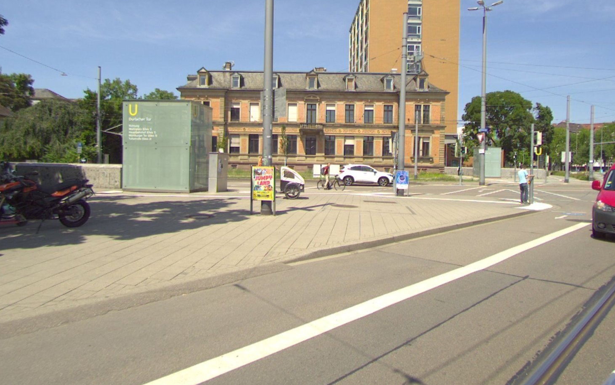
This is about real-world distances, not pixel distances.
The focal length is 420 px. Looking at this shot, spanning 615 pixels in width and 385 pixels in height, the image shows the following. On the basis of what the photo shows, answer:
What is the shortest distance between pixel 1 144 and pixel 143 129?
41.6 meters

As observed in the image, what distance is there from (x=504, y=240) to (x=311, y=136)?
4825cm

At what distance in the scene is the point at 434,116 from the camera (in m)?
55.3

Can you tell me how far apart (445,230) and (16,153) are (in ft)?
181

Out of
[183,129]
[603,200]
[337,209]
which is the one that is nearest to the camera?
[603,200]

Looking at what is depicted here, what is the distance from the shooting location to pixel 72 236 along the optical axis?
7.61 meters

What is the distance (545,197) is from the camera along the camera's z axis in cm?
2224

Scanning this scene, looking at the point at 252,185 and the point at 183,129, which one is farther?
the point at 183,129

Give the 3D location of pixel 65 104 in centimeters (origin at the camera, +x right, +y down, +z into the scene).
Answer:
(-3124, -1086, 5209)

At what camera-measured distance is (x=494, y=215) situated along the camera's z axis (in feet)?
41.2

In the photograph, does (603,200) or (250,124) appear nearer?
(603,200)

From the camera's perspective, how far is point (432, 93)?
181 ft

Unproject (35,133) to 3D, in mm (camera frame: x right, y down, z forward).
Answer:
(-33467, -6937, 49555)

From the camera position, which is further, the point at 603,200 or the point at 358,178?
the point at 358,178

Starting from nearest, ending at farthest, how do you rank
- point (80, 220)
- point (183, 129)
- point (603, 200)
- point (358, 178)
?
point (80, 220) → point (603, 200) → point (183, 129) → point (358, 178)

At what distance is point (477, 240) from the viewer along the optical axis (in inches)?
350

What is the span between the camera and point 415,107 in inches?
2177

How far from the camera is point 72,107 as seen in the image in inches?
2071

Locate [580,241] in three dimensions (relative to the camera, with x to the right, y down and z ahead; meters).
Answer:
(5.61, 0.96, 8.92)

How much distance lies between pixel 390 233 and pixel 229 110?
4989 centimetres

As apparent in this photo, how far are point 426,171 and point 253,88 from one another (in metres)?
25.2

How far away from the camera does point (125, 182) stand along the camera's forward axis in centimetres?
1921

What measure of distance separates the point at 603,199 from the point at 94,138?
54.3m
